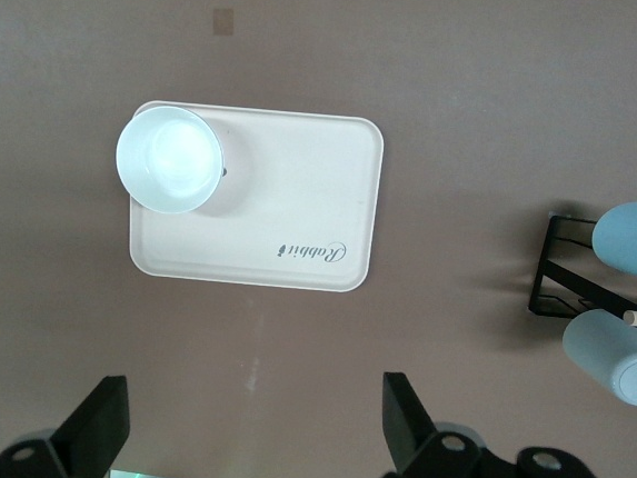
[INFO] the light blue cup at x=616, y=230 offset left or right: 34.9 cm to the right
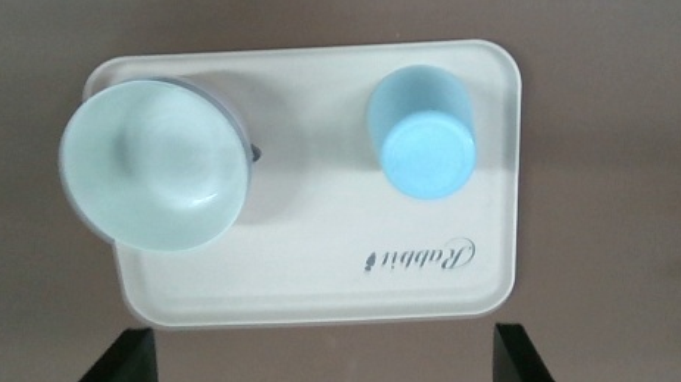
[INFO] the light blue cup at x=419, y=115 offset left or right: 4.2 cm to the right
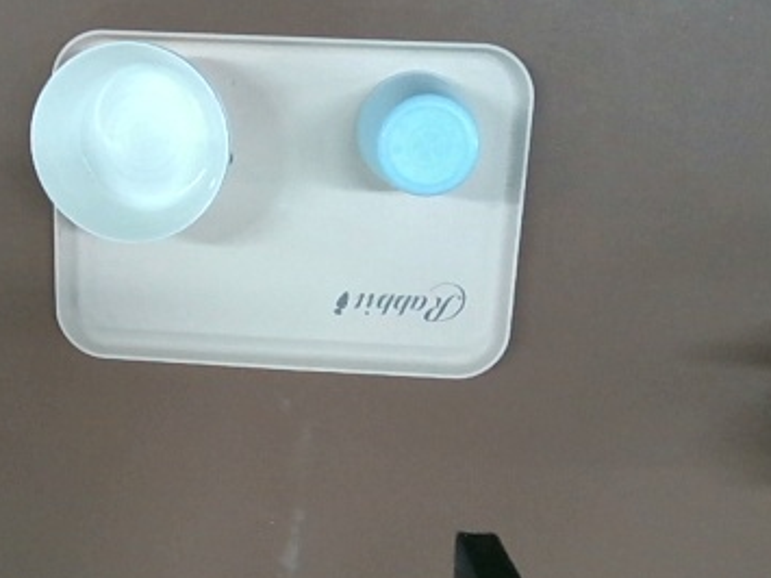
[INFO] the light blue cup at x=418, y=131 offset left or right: 9.4 cm to the right
